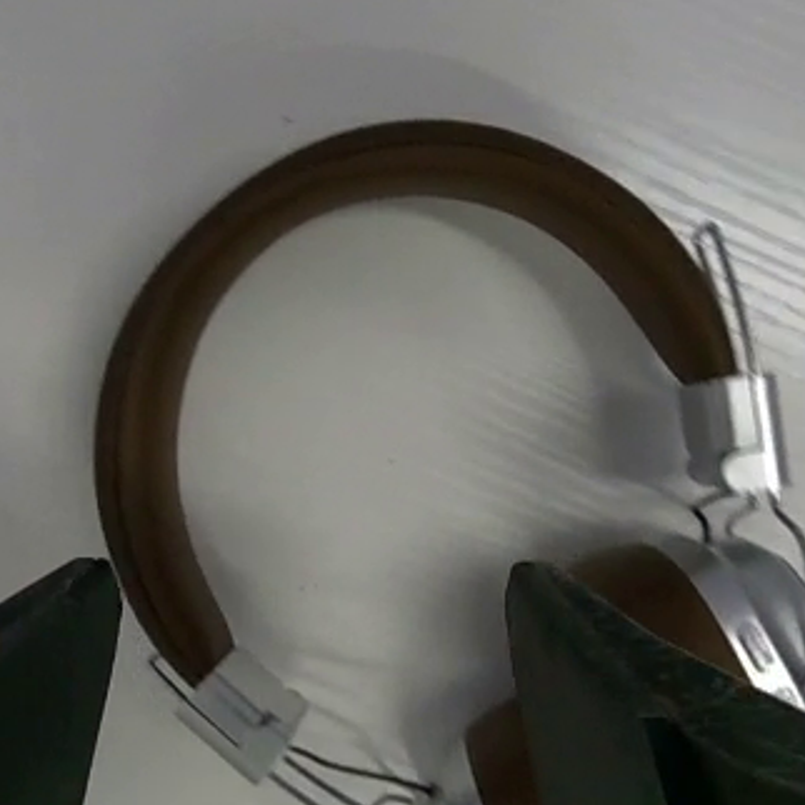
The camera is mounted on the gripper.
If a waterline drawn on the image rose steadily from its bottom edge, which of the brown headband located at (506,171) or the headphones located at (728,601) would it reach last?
The brown headband.
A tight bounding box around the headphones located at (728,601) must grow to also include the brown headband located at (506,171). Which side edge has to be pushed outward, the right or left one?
Left.
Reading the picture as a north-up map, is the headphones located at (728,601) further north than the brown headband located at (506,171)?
No.
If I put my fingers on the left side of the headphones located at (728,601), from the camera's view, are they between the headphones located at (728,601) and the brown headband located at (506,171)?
Yes.
